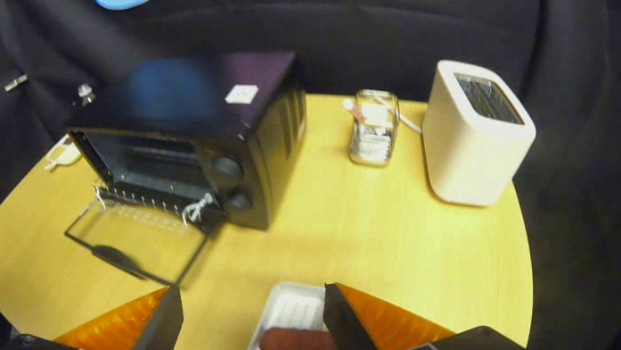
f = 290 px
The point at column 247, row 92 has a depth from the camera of 35.2 cm.
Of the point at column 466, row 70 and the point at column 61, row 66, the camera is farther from the point at column 61, row 66.
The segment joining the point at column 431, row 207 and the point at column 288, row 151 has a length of 24.6 cm.
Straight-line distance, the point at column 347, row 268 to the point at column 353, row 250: 3.1 cm.
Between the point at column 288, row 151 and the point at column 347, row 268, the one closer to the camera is the point at column 347, row 268.
